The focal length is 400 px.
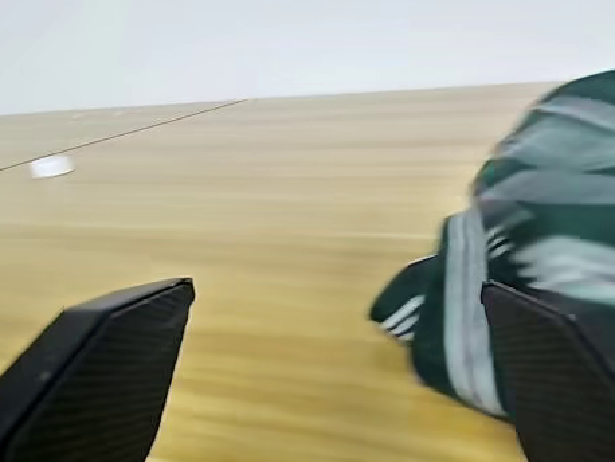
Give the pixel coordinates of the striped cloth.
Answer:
(604, 204)

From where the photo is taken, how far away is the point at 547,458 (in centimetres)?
6.8

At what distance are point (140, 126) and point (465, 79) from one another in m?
0.45

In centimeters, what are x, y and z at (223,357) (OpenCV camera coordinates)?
(-3.5, 5.3, 17.0)

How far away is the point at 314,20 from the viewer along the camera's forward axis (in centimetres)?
56.0

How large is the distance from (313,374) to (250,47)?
1.821 feet

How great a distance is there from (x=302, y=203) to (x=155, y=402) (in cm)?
22.0

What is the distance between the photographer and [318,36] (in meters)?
0.57

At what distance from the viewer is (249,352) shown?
171mm

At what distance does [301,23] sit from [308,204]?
381 mm

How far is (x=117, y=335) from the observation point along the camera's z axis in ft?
0.23

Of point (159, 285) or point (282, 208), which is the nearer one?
point (159, 285)

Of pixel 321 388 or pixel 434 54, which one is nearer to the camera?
pixel 321 388

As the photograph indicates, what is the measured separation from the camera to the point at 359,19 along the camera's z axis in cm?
54.4

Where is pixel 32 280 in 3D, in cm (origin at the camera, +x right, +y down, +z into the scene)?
(-16.1, 2.9, 24.7)

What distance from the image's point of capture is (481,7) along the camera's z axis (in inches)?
19.67

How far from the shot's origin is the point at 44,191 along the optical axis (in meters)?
0.39

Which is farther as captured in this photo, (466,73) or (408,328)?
(466,73)
